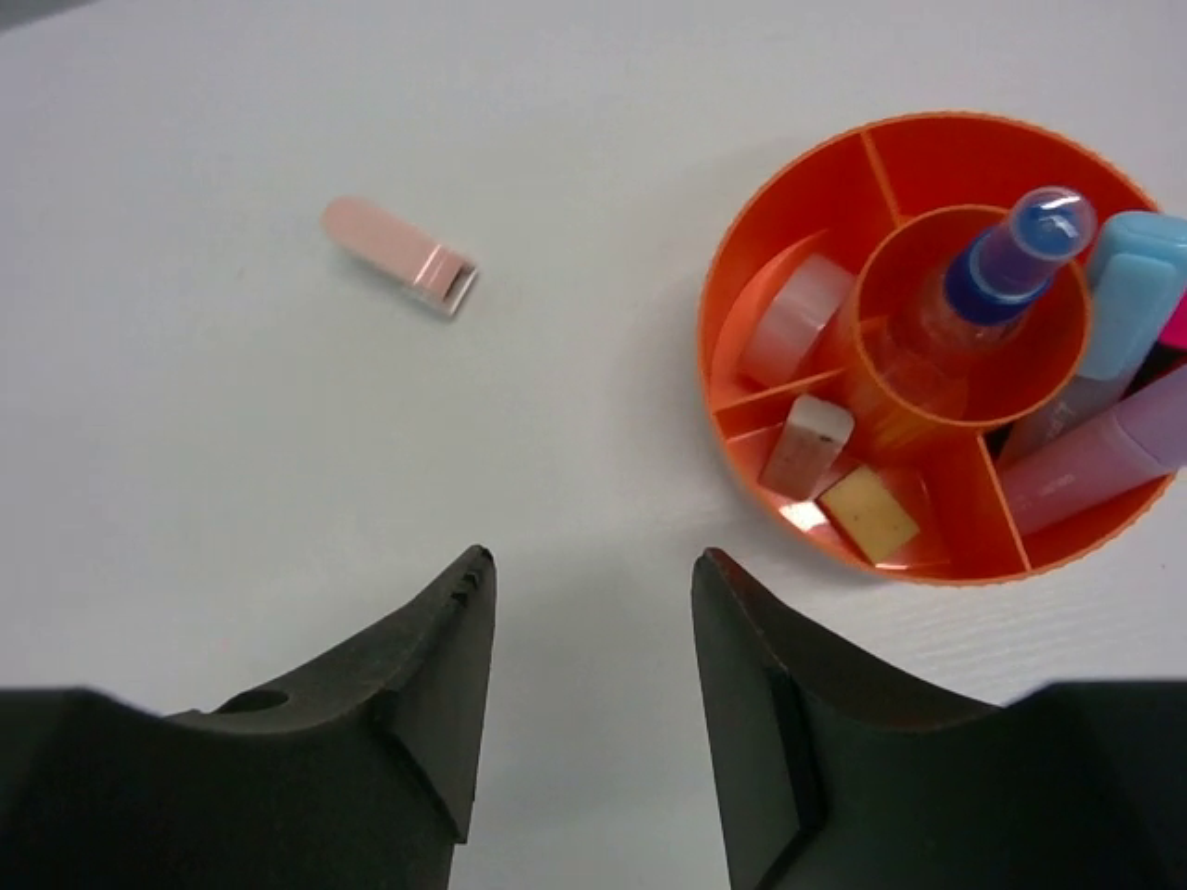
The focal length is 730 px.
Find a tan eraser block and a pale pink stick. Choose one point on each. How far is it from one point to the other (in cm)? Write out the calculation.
Tan eraser block: pixel (868, 514), depth ≈ 26.2 cm
Pale pink stick: pixel (1111, 455), depth ≈ 20.4 cm
Offset across the image ≈ 5.3 cm
Depth offset = 26.2 - 20.4 = 5.8 cm
Distance = √(offset across the image² + depth offset²) = √(5.3² + 5.8²) = 7.9 cm
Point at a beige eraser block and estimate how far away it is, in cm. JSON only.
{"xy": [809, 445], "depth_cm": 23.9}
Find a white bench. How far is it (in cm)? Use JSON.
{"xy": [223, 462], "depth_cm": 35.1}
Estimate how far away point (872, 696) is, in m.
0.074
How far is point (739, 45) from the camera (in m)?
0.341
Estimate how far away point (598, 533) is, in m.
0.319
